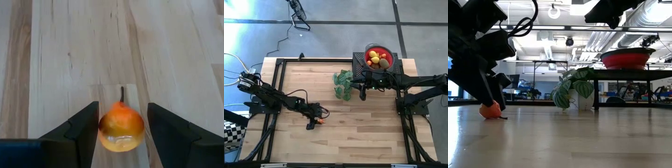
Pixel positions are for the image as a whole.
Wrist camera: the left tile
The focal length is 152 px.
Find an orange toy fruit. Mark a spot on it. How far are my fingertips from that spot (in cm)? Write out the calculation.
Where the fingertips would meet: at (124, 111), depth ≈ 11.0 cm
Orange toy fruit: at (122, 128), depth ≈ 9.3 cm
Ahead = object depth - fingertip depth = 9.3 - 11.0 = -1.7 cm
Right of the fingertips ≈ -0.3 cm
Down from the fingertips ≈ 0.7 cm
Straight-line distance = √(ahead² + right² + down²) = √((-1.7)² + (-0.3)² + 0.7²) = 1.9 cm
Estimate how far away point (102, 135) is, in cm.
9.6
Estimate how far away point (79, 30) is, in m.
0.138
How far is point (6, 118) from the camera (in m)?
0.103
